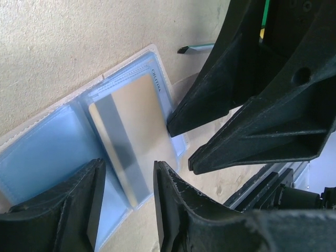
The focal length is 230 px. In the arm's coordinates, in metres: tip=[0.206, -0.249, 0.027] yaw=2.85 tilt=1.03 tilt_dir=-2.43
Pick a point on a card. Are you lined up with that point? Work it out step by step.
Card: at (135, 123)
Spot straight below the gripper: (119, 163)
Gap right in the image: about 0.011 m
Gap up in the image: about 0.026 m
Image right, in the arm's axes = (cos(yaw), sin(yaw)) = (cos(2.85), sin(2.85)) = (-0.958, 0.287)
Image up, in the arm's axes = (-sin(yaw), cos(yaw)) = (-0.287, -0.958)
Move = gap right * image right + gap up * image up = 0.011 * (-0.958, 0.287) + 0.026 * (-0.287, -0.958) = (-0.018, -0.022) m
New position = tip + move = (0.206, -0.249) + (-0.018, -0.022) = (0.188, -0.271) m
Length of the move = sqrt((-0.018)^2 + (-0.022)^2) = 0.028 m
Lined up (within 0.02 m)? 0.028 >= 0.02, so no
